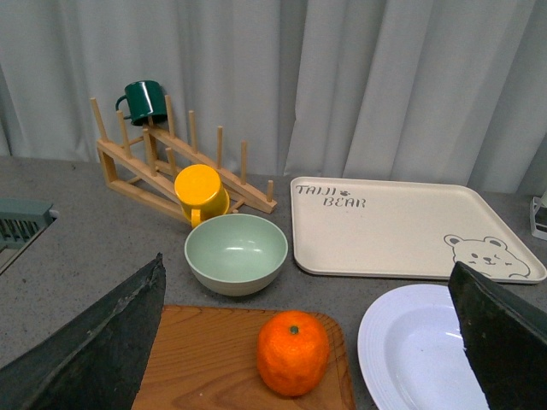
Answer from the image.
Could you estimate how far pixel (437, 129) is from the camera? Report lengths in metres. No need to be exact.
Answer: 0.67 m
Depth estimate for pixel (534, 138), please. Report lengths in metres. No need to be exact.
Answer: 0.68 m
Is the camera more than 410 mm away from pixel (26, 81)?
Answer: Yes
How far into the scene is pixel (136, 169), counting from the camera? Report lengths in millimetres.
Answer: 583 mm
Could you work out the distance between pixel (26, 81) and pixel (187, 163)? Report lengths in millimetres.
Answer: 337 mm
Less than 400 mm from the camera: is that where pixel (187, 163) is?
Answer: No
